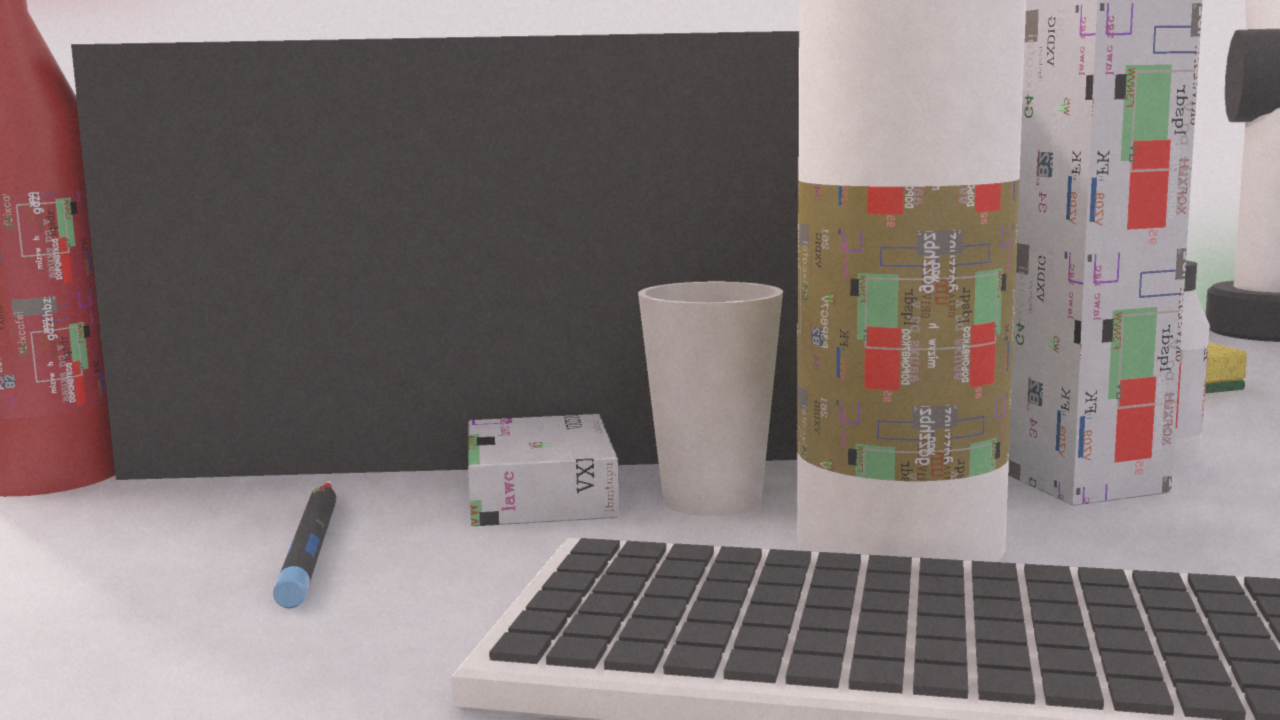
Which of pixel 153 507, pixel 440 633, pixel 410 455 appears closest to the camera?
pixel 440 633

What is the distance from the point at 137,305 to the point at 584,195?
0.23 m

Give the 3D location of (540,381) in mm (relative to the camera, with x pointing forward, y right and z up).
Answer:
(678, -51, -11)

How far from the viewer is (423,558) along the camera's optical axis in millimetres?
555

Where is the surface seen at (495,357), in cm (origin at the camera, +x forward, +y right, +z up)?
(67.4, -7.4, 0.1)

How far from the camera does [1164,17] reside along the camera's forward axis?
57.3 centimetres

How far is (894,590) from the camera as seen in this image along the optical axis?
46.4 centimetres

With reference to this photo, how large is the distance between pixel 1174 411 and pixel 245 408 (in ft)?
1.50

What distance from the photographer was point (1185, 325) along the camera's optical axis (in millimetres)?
652

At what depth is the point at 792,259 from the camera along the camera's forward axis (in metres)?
0.67

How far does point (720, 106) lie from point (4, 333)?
1.207 feet

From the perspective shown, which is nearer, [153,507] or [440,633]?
[440,633]

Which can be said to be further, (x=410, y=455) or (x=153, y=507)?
(x=410, y=455)

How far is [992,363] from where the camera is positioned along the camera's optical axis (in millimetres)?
514

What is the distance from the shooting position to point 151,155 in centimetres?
64.7

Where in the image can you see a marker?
[305,548]

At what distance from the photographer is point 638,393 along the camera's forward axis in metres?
0.68

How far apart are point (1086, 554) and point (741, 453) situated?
0.15 metres
